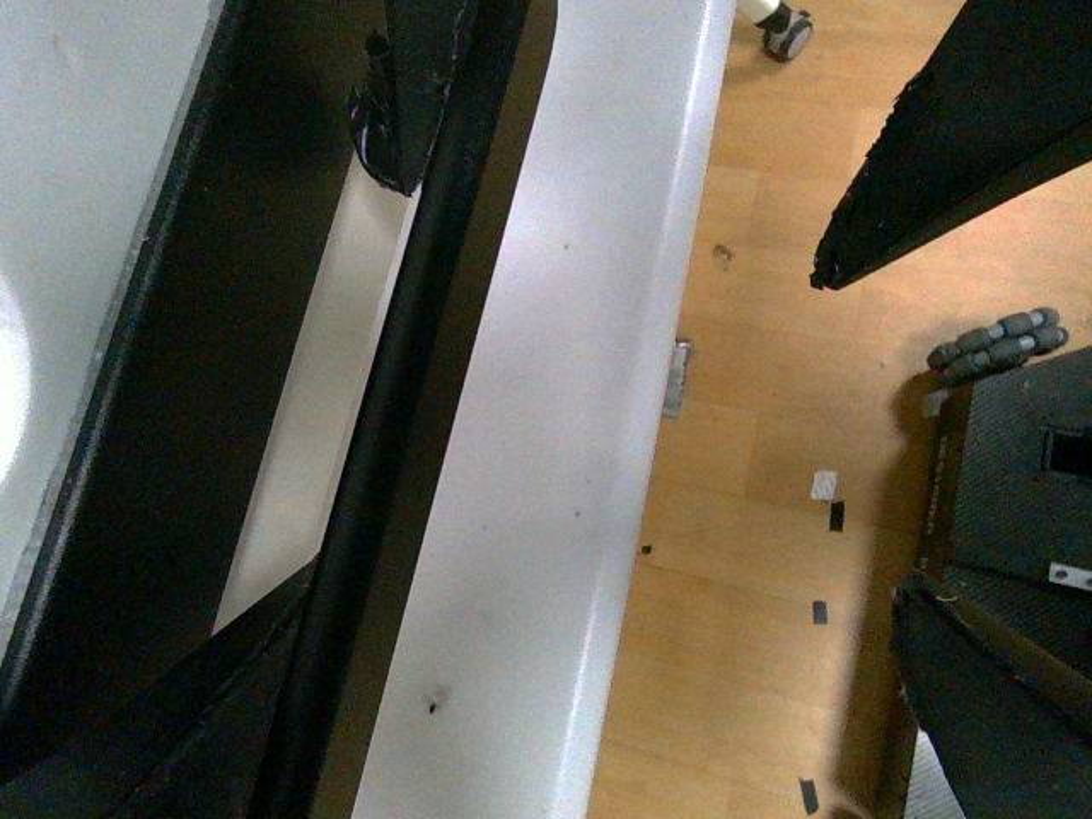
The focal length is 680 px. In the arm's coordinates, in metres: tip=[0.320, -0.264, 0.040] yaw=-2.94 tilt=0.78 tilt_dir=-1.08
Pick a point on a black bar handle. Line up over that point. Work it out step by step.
Black bar handle: pixel (379, 480)
Where the gripper would land: (715, 568)
Gap right in the image ≈ -0.020 m
Gap up in the image ≈ 0.008 m
Image right, in the arm's axes = (cos(yaw), sin(yaw)) = (cos(-2.94), sin(-2.94)) = (-0.980, -0.200)
Image up, in the arm's axes = (-sin(yaw), cos(yaw)) = (0.200, -0.980)
Move = gap right · image right + gap up · image up = -0.020 · (-0.980, -0.200) + 0.008 · (0.200, -0.980) = (0.021, -0.004) m
Goal = tip + move = (0.320, -0.264) + (0.021, -0.004) = (0.341, -0.268) m
Distance to move = √(0.021² + (-0.004)²) = 0.021 m
Lined up already (within 0.02 m)? 0.021 ≥ 0.02, so no
